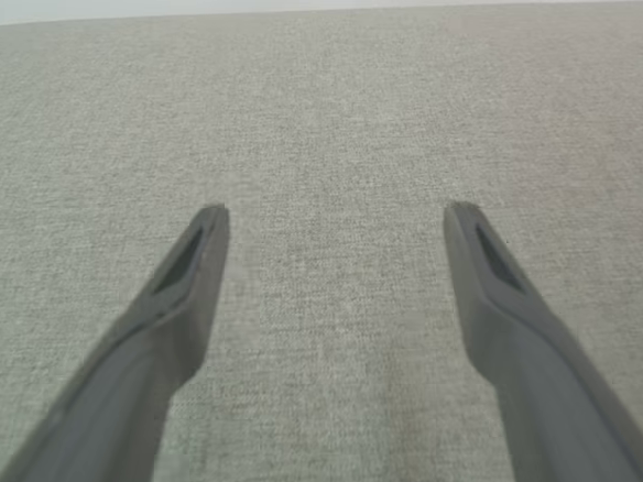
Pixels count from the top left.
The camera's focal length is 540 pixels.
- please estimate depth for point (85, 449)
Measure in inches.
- 2.5 in.
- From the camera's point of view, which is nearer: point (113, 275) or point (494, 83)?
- Point (113, 275).
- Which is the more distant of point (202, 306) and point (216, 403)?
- Point (216, 403).
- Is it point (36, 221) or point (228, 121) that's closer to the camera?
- Point (36, 221).
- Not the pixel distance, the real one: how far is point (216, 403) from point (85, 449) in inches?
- 4.0 in.
